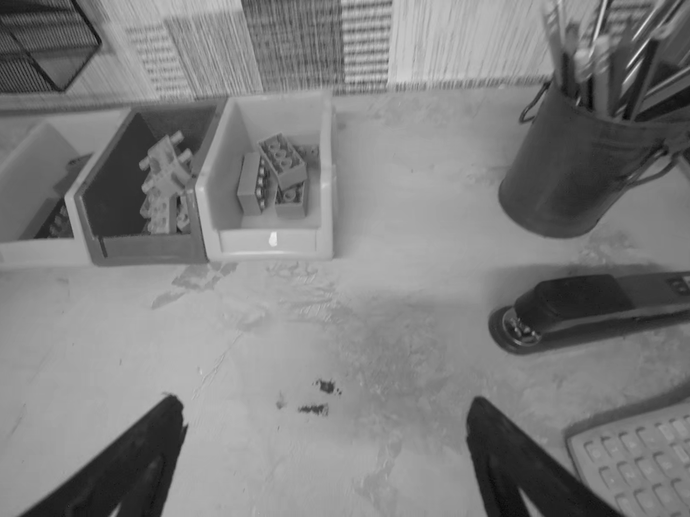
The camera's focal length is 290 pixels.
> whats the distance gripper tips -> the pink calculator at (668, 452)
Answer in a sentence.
The pink calculator at (668, 452) is 23.9 centimetres away.
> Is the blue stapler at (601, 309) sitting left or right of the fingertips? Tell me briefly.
Right, no doubt.
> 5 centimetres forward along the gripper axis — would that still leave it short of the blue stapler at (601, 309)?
Yes
